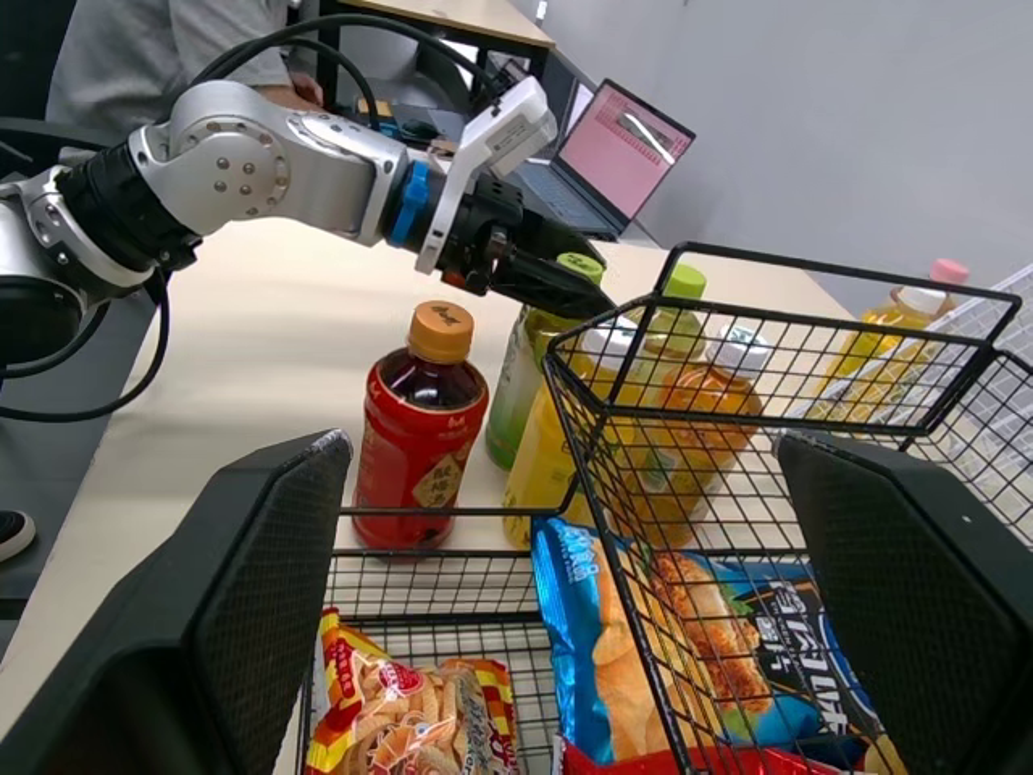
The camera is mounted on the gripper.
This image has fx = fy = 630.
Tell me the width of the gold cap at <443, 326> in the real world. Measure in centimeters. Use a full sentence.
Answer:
The real-world width of the gold cap at <443, 326> is close to 3.0 cm.
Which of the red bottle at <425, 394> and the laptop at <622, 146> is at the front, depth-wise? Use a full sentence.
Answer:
Of the red bottle at <425, 394> and the laptop at <622, 146>, the camera is closer to the red bottle.
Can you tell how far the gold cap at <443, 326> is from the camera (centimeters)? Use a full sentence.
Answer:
The gold cap at <443, 326> is at a depth of 30.5 cm.
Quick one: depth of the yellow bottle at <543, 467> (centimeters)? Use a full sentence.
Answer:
In this image, the depth of the yellow bottle at <543, 467> is roughly 36.1 cm.
